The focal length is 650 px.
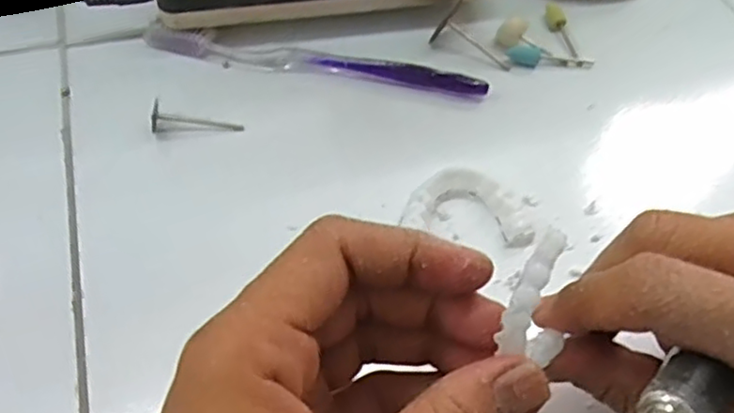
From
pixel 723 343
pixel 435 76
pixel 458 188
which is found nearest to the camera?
pixel 723 343

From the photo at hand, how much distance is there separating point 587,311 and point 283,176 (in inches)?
7.66

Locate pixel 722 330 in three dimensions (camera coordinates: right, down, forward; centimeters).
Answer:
(9.4, 3.3, 17.2)

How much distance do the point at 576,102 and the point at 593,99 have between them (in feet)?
0.04

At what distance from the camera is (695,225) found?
0.636ft

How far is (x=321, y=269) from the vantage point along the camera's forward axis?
18.0cm

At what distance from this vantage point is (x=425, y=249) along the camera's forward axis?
0.19 m

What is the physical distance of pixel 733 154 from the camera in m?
0.34

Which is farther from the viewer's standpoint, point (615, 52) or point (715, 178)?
point (615, 52)

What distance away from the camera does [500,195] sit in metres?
0.30

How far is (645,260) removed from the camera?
187 mm

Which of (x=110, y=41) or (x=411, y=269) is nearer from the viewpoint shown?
(x=411, y=269)

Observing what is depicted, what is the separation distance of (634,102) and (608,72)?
2.5 centimetres

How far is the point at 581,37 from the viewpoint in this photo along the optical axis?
1.256 ft

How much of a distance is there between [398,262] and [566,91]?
0.707 feet

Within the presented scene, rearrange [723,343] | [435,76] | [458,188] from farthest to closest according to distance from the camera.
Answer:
1. [435,76]
2. [458,188]
3. [723,343]

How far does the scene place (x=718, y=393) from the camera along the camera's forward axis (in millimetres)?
174

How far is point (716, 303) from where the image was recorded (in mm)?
173

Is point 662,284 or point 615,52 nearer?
point 662,284

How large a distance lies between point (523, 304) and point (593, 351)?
50mm

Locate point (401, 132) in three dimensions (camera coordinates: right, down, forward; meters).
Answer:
(0.019, -0.040, 0.353)

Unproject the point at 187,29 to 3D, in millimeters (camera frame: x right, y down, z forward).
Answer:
(-97, -96, 351)
